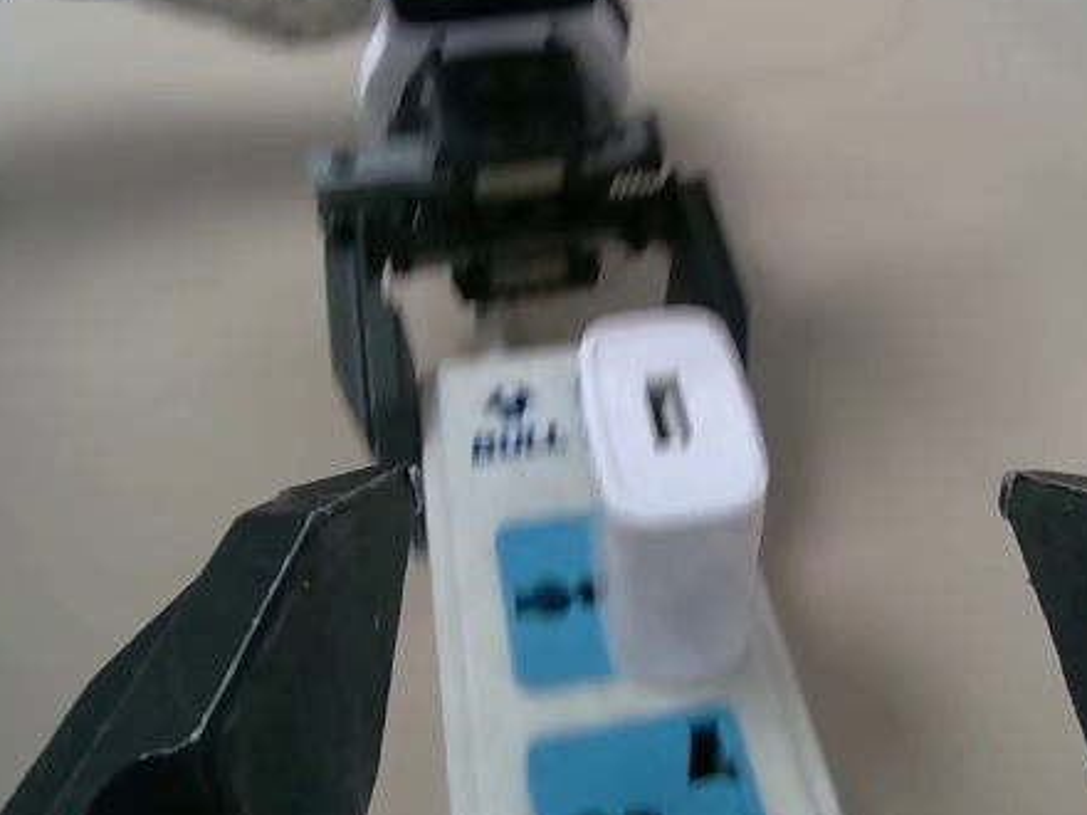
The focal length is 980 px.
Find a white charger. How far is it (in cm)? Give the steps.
Location: (678, 448)
Edges: (662, 311), (699, 680)
Apparent size = √((699 - 662)² + (680 - 311)²) = 371 px
Real size ≈ 6.0 cm
Distance = focal length · real size / apparent size = 980 · 6.0 / 371 = 15.8 cm
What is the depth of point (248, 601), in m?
0.068
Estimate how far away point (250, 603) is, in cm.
6.8
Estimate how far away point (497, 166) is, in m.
0.211
